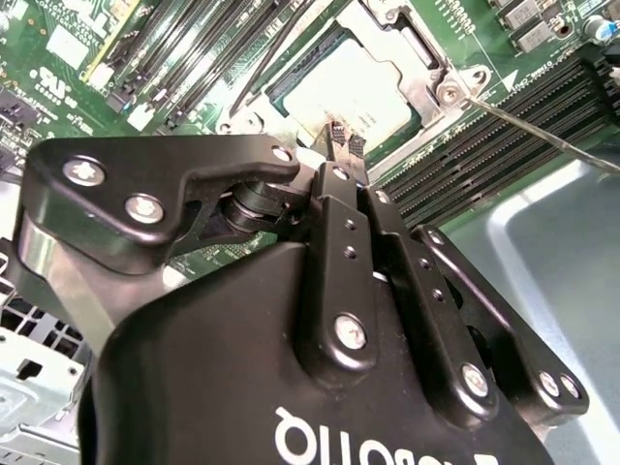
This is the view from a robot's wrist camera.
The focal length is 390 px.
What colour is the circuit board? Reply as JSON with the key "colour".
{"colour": "green"}

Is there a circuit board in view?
Yes, there is a circuit board in view.

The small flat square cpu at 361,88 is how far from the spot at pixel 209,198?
0.085 m

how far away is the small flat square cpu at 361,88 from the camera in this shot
0.152 m

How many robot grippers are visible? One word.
One

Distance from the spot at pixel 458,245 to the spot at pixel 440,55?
0.094 m

